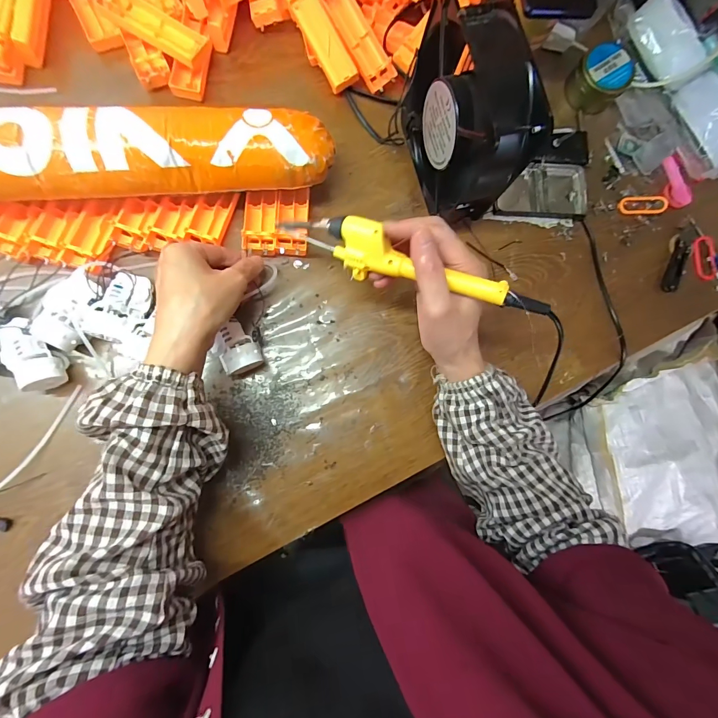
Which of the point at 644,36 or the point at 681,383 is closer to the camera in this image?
the point at 644,36

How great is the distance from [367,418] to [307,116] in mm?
299

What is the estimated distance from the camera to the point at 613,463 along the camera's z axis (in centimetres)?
51.8

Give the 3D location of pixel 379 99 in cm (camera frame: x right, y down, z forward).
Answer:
(2.4, -30.3, 41.6)

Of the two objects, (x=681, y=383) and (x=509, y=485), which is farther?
(x=681, y=383)

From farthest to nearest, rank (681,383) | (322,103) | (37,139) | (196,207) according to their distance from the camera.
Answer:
(681,383) → (322,103) → (196,207) → (37,139)

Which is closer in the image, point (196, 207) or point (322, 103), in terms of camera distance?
point (196, 207)

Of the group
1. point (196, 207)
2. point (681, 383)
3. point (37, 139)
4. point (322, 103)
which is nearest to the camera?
point (37, 139)

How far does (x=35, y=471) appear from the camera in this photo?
0.34m

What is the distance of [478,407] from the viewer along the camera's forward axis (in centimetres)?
32.4

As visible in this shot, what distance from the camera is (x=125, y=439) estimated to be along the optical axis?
0.24 meters

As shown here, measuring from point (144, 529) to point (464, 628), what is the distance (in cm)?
21.2

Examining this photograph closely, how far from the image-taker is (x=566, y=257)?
425 millimetres

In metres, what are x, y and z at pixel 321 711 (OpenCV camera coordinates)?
(-0.021, 0.198, 0.200)

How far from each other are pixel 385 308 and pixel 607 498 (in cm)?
46.0

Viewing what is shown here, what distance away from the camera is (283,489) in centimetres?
36.2

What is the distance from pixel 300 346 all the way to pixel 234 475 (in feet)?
0.49

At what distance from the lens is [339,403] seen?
379 mm

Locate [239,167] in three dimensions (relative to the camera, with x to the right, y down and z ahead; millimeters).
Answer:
(-109, -175, 324)

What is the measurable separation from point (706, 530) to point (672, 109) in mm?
630

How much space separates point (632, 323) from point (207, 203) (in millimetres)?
492

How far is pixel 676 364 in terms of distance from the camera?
21.19 inches

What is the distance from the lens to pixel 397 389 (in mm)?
389
